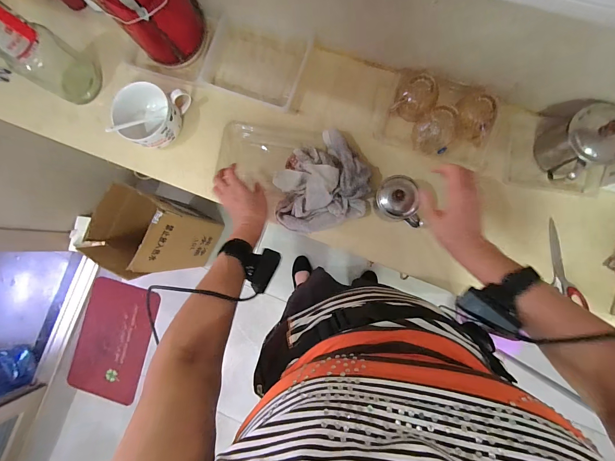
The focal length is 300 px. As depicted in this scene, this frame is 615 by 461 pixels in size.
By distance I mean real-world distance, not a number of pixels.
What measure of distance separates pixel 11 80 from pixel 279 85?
27.09 inches

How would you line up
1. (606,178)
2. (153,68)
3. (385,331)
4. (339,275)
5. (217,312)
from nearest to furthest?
(385,331), (217,312), (606,178), (153,68), (339,275)

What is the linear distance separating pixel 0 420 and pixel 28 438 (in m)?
0.233

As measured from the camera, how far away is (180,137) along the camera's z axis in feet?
2.242

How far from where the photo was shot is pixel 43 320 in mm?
1573

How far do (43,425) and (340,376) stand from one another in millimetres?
1990

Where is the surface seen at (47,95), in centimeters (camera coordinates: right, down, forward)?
(-63.9, -33.1, 72.4)

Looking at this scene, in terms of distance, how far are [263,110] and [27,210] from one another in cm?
158.2

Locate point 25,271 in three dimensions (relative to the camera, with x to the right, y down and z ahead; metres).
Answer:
(-1.483, 0.215, 1.554)

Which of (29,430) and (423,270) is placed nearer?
(423,270)

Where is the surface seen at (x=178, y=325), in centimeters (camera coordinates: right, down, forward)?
(-15.4, 11.3, 35.2)

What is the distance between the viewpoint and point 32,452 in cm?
145.0

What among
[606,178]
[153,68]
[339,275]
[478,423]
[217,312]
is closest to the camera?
[478,423]

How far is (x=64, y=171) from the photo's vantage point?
158.1 cm

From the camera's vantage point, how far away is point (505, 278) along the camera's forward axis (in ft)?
1.218

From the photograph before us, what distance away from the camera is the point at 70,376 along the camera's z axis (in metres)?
1.487

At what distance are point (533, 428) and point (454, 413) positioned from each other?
0.159ft

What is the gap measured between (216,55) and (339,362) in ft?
2.362

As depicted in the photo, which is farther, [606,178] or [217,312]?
[606,178]

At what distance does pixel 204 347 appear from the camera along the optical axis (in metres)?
0.361

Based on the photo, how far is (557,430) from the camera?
19.6 cm

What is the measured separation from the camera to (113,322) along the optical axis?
1509 mm

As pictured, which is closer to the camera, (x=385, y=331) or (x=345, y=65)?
(x=385, y=331)
